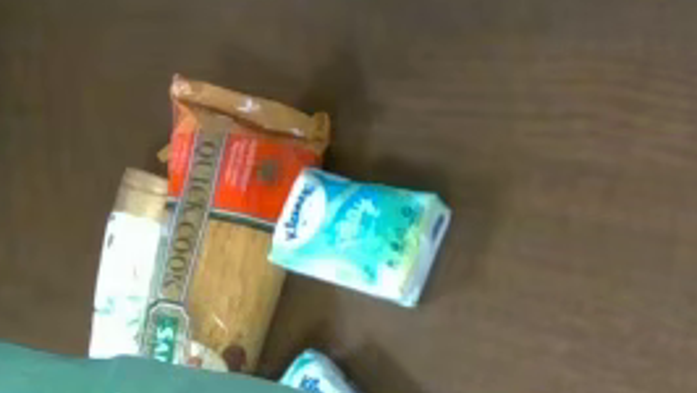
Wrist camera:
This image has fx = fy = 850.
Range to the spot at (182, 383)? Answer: roughly 11.1 cm
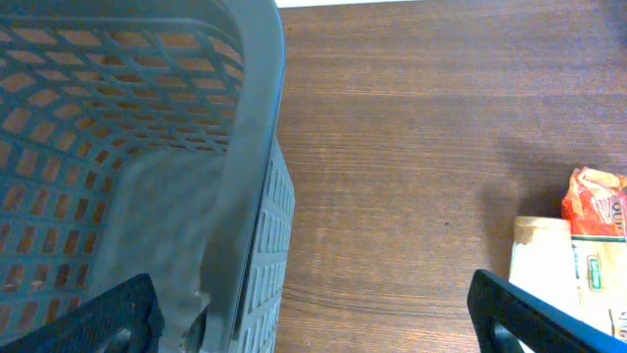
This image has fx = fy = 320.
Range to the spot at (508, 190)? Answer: roughly 37.1 cm
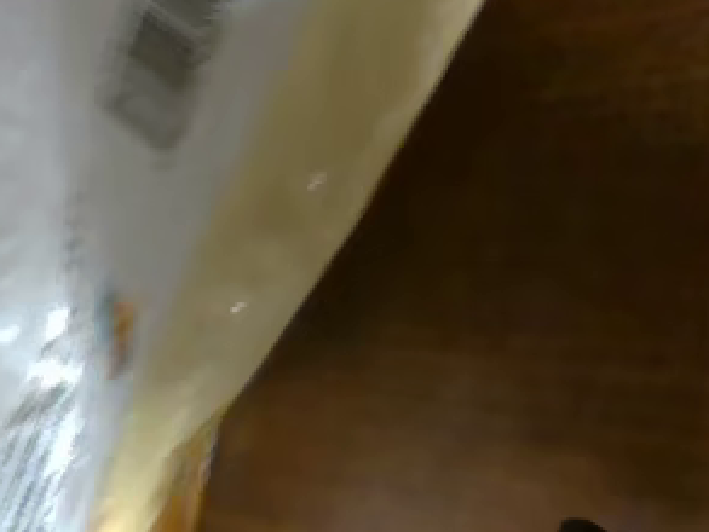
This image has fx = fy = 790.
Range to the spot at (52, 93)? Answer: roughly 13.1 cm
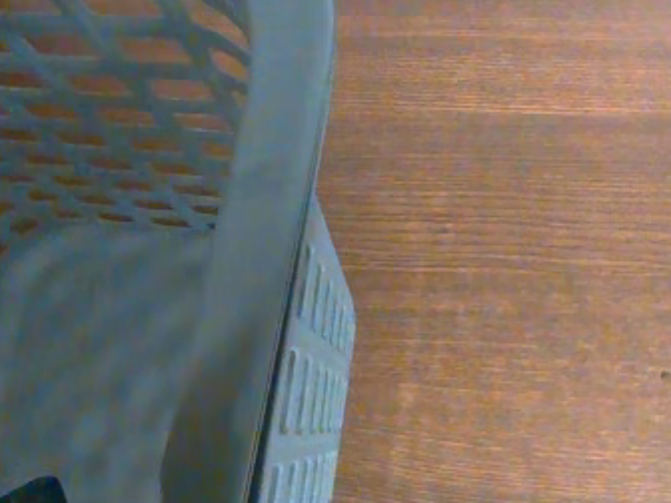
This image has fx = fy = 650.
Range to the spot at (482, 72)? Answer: roughly 43.4 cm
